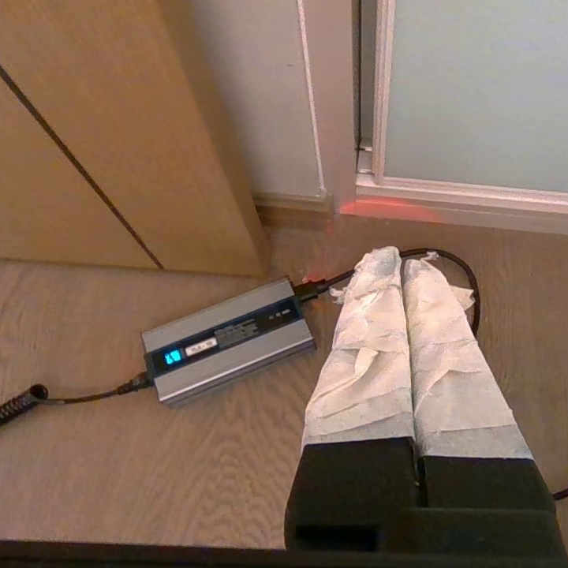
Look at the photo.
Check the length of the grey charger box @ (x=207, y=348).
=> 0.210 meters
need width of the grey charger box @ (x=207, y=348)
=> 0.101 meters
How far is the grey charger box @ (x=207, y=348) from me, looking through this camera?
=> 0.662 meters
